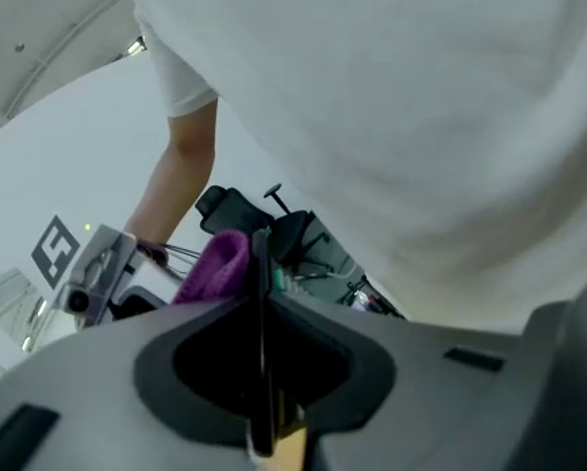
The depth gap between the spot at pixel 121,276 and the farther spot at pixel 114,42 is 2.18 m.
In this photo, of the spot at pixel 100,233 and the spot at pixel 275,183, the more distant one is the spot at pixel 275,183.
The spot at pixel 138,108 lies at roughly 1.31 m from the camera.
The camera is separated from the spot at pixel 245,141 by 1.79 m.
